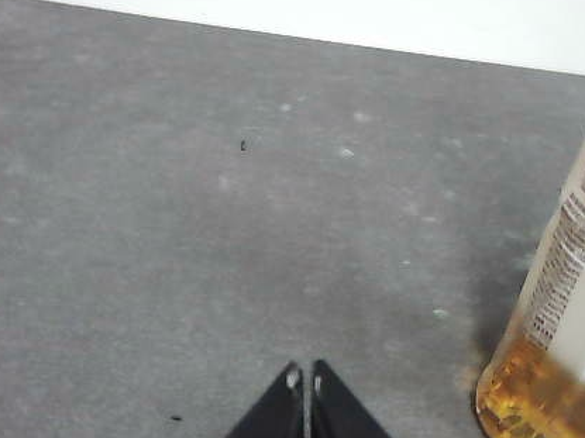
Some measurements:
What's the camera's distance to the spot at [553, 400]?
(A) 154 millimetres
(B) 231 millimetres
(B)
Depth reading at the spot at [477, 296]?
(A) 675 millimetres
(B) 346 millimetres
(B)
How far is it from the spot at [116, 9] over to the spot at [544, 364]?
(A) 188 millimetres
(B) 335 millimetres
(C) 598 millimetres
(C)
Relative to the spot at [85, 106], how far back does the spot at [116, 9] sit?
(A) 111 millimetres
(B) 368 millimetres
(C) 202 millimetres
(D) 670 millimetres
(C)
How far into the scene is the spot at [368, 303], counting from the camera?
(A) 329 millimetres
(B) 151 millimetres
(A)
